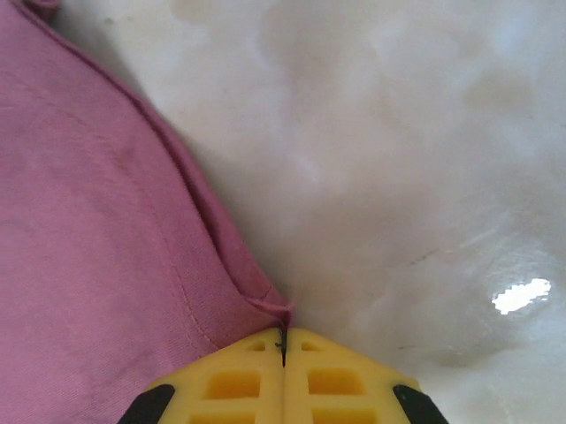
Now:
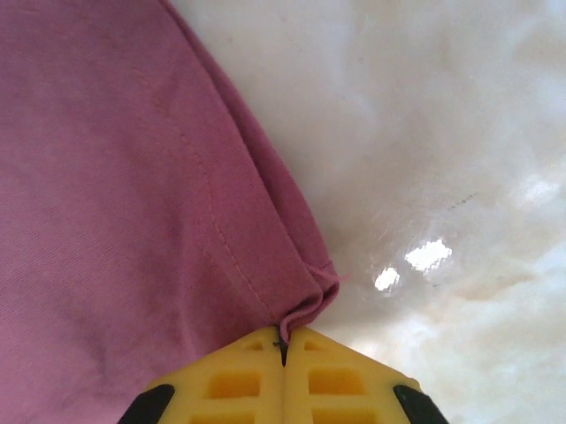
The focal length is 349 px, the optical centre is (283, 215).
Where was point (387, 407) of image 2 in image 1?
on the gripper
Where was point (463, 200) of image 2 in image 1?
[423, 256]
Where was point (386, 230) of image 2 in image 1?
[340, 287]
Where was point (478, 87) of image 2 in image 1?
[426, 136]
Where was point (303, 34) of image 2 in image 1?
[244, 101]
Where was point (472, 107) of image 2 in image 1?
[422, 157]
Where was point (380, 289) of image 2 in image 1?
hidden
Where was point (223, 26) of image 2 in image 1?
[176, 102]
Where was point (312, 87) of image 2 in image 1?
[256, 148]
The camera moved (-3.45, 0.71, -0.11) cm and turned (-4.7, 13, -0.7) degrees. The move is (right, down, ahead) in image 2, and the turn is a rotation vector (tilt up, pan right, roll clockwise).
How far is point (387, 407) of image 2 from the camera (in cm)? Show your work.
Same point in image 1: it moves with the camera, so can't triangulate
Depth by eye: about 5.7 cm
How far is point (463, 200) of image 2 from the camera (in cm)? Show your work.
Same point in image 1: (423, 256)
Lens distortion: small
Without the rotation = (423, 256) rotated by (4.7, -13, 0.7) degrees = (336, 227)
Parallax in x = 336 - 463 = -127 px
Pixels from centre = 336 - 283 = 53 px
Depth = (focal length * move right - pixels from centre * move ahead) / parallax = (349 * (-3.45) - 53 * (-0.11)) / (-127) = (-1204.05 - (-5.83)) / (-127) = -1198.22 / (-127) = 9.4 cm
